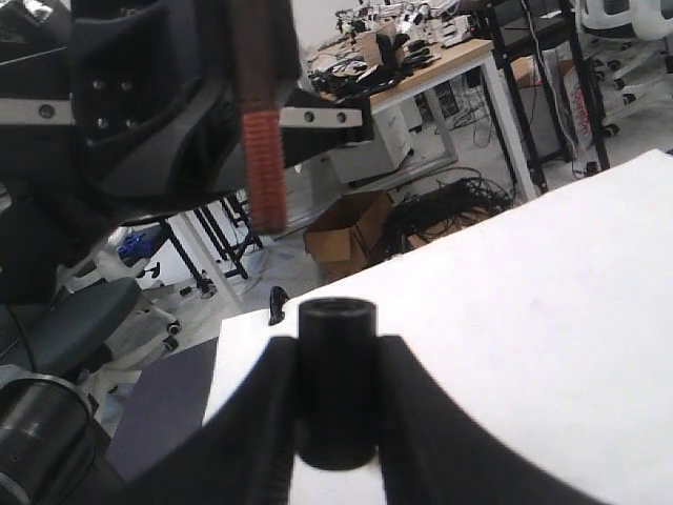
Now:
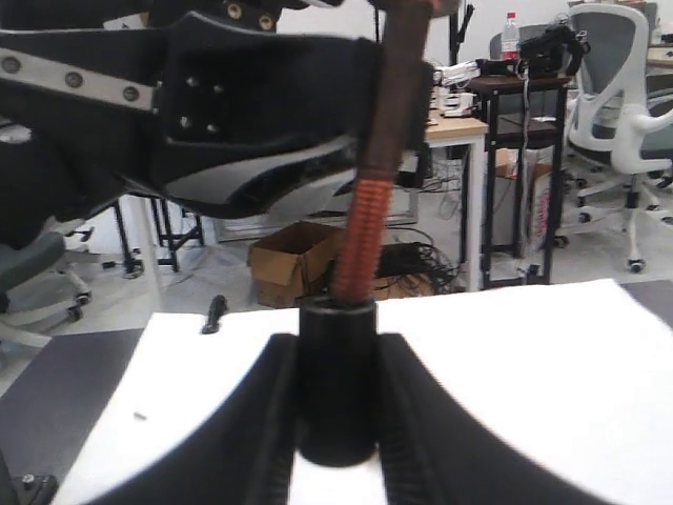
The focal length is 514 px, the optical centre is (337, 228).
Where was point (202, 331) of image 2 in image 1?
[270, 323]
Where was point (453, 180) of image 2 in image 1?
[481, 107]
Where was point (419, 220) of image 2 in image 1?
[458, 157]
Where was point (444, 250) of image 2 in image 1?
[492, 178]
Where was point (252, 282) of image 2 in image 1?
[317, 266]
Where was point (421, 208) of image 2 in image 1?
[457, 145]
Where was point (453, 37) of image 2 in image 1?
out of view
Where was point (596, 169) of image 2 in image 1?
[625, 46]
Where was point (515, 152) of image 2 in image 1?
[532, 57]
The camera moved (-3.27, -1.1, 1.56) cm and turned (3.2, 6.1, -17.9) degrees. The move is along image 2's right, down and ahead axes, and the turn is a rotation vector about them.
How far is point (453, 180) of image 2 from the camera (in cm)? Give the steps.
Match in image 1: (481, 107)
Lens distortion: small
With the camera's turn undone = (481, 107) rotated by (-3.2, -6.1, 17.9) degrees = (448, 179)
Disparity in x = 448 - 453 = -5 px, too small to triangulate
Estimated depth ≈ 344.0 cm
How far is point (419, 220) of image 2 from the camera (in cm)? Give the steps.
Match in image 1: (458, 157)
Lens distortion: small
With the camera's turn undone = (458, 157) rotated by (-3.2, -6.1, 17.9) degrees = (413, 218)
Disparity in x = 413 - 419 = -6 px, too small to triangulate
Estimated depth ≈ 288.9 cm
